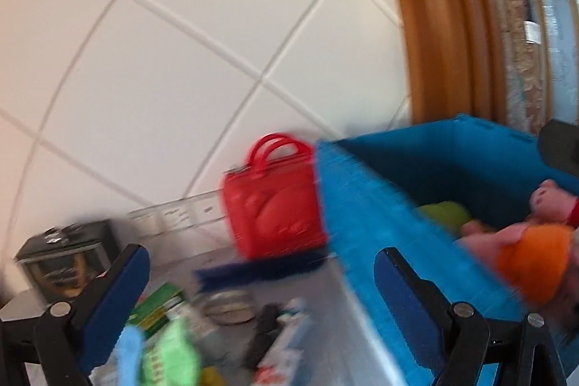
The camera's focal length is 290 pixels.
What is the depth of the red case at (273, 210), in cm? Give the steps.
Physical span: about 27.9 cm
Edges: (262, 138), (280, 255)
Span in the image = sqrt((280 - 262)^2 + (255 - 138)^2) = 118 px
Distance = focal length * physical span / span in the image = 290 * 27.9 / 118 = 68.6 cm
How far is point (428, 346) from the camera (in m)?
0.061
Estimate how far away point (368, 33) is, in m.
0.743
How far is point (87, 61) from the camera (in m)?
0.578
